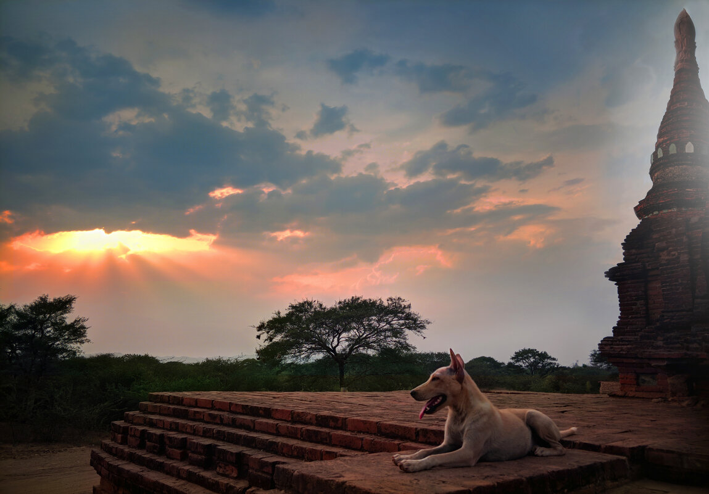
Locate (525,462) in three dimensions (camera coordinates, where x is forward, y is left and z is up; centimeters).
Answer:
(254, -96, -121)

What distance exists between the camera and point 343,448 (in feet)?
13.0

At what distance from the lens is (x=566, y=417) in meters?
4.61

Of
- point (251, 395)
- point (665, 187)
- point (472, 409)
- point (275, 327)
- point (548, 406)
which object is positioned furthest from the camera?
point (275, 327)

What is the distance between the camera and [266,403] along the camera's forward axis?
18.5 ft

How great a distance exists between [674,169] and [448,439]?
10.1 metres

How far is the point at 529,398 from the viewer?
24.6 ft

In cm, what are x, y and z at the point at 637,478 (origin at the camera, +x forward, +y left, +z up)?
(290, -181, -149)

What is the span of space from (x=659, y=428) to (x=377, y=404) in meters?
3.12

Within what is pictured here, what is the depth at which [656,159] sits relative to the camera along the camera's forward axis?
1035cm

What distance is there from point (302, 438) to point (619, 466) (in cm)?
274

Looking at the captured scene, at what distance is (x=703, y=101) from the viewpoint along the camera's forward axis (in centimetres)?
1035

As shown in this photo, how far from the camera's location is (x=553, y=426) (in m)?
2.85

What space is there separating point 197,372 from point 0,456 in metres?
7.84

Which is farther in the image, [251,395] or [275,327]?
[275,327]

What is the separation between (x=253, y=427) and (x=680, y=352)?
6384 millimetres

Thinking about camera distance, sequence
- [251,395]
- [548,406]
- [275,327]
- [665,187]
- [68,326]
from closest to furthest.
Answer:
1. [548,406]
2. [251,395]
3. [665,187]
4. [68,326]
5. [275,327]

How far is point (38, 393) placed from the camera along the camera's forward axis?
13492mm

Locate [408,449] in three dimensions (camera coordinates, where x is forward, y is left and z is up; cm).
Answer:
(337, -40, -151)

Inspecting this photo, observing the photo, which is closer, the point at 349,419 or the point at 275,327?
the point at 349,419

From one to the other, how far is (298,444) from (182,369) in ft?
51.5

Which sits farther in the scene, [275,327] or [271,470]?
[275,327]

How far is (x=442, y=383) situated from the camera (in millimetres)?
2615
